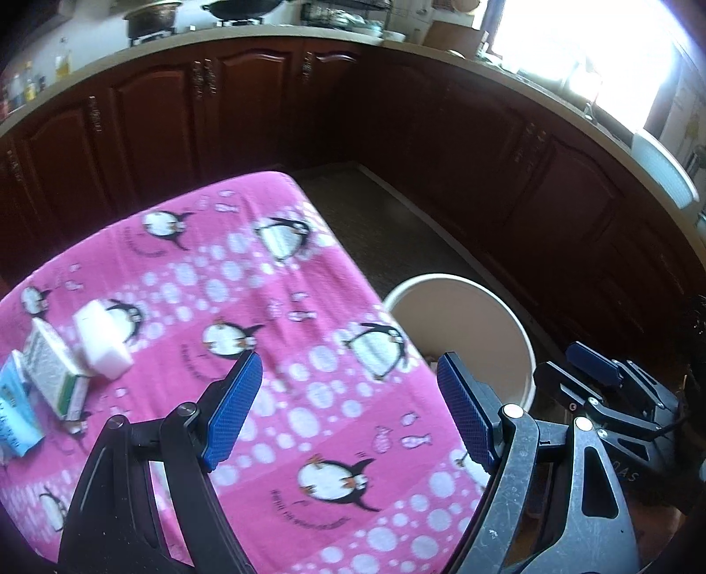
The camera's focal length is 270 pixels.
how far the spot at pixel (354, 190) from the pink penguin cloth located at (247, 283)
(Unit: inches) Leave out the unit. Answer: 47.9
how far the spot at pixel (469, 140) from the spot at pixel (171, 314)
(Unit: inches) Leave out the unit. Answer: 42.2
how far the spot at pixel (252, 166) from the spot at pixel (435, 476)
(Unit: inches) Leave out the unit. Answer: 49.6
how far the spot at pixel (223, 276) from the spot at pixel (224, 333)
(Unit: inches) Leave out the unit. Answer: 2.2
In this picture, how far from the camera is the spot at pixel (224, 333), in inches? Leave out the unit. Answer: 8.5
